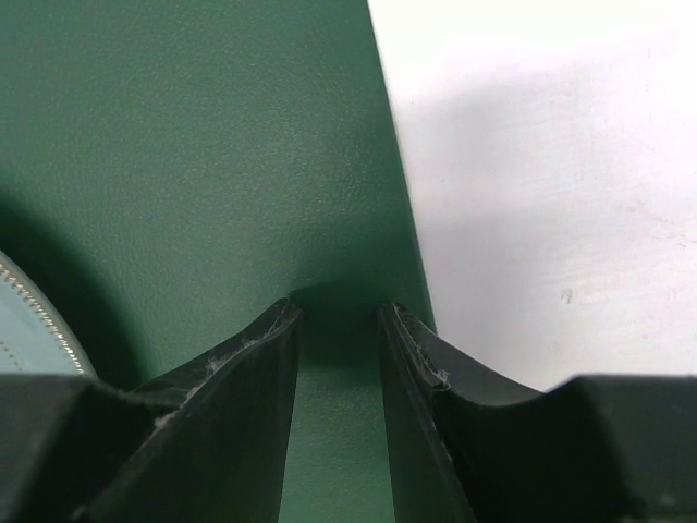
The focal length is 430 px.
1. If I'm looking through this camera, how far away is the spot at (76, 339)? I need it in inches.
6.1 inches.
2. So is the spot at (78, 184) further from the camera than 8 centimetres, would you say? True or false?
True.
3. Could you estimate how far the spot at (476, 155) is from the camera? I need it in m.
0.145 metres.
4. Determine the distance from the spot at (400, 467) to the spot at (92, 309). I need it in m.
0.126 metres.
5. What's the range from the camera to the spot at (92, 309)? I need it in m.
0.157 metres.
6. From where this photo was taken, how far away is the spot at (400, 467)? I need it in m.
0.097 metres.
